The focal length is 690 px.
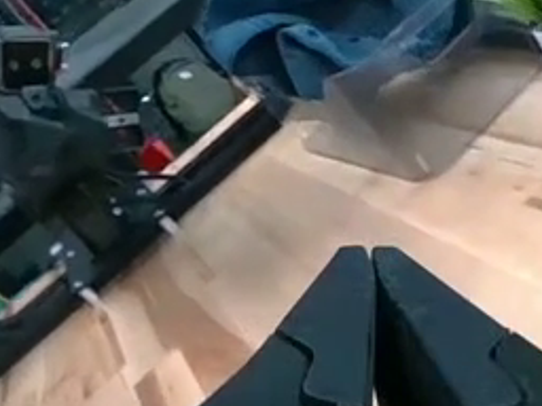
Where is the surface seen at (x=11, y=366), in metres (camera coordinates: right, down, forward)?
(-0.266, 0.168, 0.738)

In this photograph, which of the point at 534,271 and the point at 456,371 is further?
the point at 534,271

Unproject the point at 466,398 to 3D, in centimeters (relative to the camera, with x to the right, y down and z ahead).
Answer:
(1.8, 1.8, 6.3)

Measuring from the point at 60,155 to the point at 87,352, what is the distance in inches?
7.72

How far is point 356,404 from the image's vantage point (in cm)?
6.2

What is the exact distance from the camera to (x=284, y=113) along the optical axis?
24.68 inches

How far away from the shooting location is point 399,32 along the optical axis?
1.444 feet

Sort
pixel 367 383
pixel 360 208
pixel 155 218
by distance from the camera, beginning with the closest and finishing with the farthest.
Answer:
pixel 367 383 → pixel 360 208 → pixel 155 218

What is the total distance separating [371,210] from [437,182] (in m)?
0.056

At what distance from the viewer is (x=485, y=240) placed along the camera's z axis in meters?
0.401

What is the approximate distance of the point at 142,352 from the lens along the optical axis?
1.886ft

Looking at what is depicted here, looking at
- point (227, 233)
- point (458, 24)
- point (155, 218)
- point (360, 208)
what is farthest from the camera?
point (155, 218)

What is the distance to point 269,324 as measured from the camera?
48.5 cm

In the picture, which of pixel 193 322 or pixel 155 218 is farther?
pixel 155 218

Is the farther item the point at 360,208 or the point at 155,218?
the point at 155,218

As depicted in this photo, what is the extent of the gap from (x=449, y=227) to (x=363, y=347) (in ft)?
1.233

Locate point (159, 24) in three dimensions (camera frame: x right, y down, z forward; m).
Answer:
(-0.184, -0.300, 1.151)

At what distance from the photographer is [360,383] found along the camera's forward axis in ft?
0.214

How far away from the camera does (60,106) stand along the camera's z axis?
1.863ft

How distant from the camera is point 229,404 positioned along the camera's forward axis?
62 mm

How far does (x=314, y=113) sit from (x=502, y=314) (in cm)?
25.3

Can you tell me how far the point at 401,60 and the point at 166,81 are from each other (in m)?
2.805

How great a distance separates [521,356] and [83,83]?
1122 millimetres
